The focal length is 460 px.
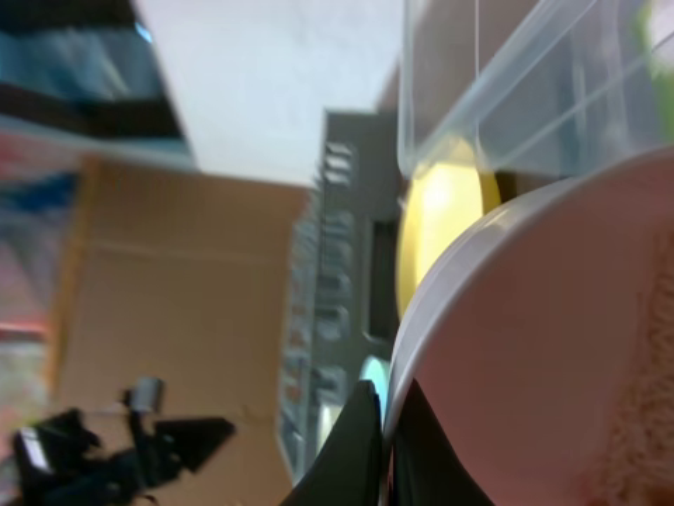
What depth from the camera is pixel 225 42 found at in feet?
2.199

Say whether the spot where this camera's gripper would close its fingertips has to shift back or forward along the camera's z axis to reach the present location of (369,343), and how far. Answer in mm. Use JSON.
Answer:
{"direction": "forward", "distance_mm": 437}

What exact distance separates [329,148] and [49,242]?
2.917 feet

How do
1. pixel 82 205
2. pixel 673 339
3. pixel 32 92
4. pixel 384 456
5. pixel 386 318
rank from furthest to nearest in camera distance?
pixel 82 205, pixel 32 92, pixel 386 318, pixel 673 339, pixel 384 456

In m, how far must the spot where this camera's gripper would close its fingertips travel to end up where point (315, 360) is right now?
0.437

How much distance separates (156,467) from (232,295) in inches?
25.89

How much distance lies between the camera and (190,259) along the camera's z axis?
3.840ft

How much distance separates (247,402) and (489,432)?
3.585 ft

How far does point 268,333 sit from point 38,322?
53.1cm

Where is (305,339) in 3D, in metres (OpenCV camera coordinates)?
(-0.035, 0.099, 0.530)

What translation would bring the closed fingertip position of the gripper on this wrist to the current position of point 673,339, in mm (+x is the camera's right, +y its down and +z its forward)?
(76, -13, 12)

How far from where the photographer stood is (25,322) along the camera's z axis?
112.6 cm

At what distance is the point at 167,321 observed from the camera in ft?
3.759

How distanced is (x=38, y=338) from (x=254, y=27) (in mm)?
915

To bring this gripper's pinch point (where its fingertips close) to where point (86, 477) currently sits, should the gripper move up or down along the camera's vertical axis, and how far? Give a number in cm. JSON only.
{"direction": "down", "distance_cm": 22.0}

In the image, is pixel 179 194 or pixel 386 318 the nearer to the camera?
pixel 386 318

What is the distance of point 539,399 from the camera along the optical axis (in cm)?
11.5

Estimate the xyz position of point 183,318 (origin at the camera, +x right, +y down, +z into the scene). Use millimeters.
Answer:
(-371, 159, 1149)

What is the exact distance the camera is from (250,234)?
3.909ft

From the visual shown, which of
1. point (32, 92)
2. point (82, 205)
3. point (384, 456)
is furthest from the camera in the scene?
point (82, 205)

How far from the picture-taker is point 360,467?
0.200 ft

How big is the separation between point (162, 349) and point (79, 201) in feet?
1.366

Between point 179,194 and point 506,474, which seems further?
point 179,194

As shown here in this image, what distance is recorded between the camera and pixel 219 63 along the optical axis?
28.50 inches

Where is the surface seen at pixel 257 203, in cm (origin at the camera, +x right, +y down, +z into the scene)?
(-20.2, -12.9, 120.4)

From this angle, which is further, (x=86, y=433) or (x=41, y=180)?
(x=41, y=180)

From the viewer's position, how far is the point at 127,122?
1.132 meters
